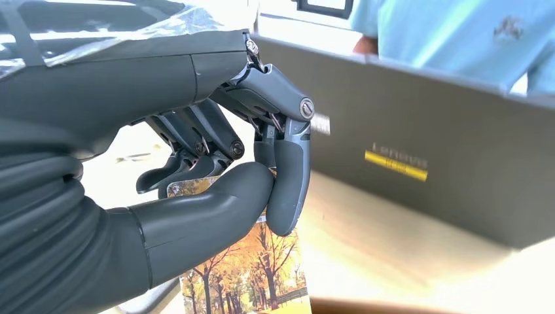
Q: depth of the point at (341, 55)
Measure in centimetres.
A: 23.5 centimetres
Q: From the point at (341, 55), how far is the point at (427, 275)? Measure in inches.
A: 10.2 inches
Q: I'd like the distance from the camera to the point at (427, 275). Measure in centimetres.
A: 31.5 centimetres
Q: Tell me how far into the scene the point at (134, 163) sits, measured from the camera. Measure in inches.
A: 17.9 inches
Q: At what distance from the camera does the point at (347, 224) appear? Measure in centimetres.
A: 37.0 centimetres
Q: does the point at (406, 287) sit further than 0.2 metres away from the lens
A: Yep
